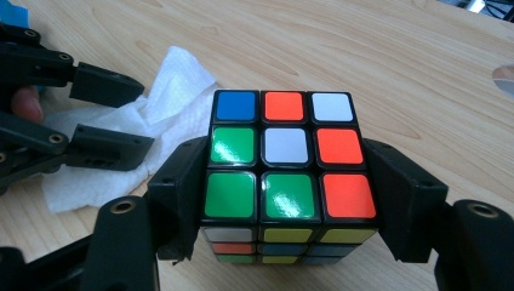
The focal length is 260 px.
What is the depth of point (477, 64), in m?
0.213
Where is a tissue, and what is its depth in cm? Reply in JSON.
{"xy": [166, 117], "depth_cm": 16.6}
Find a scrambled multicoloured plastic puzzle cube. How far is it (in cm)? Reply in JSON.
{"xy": [290, 212], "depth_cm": 7.1}
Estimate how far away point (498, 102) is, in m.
0.188
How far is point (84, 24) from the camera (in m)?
0.264
